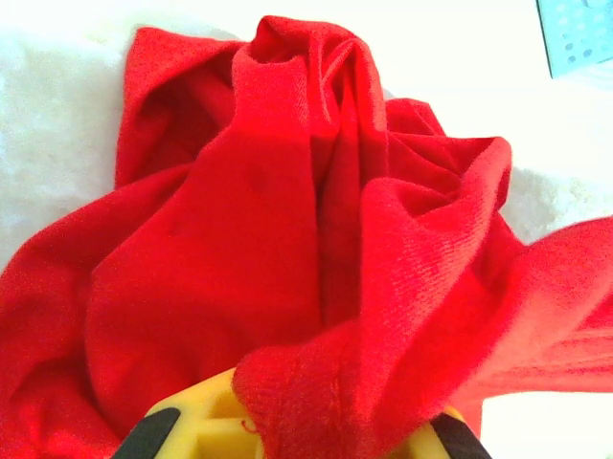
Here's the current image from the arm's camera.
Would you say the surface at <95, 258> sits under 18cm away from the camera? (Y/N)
Y
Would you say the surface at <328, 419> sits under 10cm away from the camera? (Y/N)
Y
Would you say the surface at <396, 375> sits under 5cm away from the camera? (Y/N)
N
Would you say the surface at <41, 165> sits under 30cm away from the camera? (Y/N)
Y
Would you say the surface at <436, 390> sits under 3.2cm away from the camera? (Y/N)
N
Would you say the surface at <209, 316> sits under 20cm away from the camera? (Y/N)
Y
